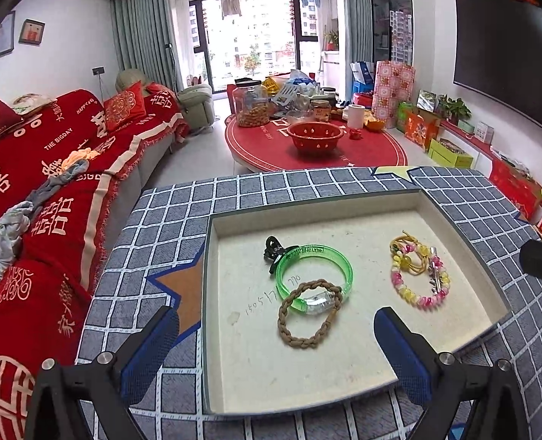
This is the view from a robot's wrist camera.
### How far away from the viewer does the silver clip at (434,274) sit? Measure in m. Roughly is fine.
0.20 m

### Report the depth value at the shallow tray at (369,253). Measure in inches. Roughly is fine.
10 in

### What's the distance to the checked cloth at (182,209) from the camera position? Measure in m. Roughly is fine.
0.35 m

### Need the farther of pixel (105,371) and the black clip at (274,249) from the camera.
the black clip at (274,249)

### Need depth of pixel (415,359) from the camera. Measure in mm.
62 mm

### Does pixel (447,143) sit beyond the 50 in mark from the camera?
yep

